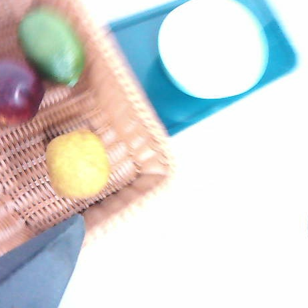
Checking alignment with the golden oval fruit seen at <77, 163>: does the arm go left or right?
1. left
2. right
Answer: 1.
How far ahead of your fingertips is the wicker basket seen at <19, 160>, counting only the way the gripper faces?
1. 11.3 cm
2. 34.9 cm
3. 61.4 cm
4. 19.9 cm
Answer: 4.
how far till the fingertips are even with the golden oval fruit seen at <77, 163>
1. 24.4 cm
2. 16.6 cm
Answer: 2.
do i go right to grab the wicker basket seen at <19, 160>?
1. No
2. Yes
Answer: 1.
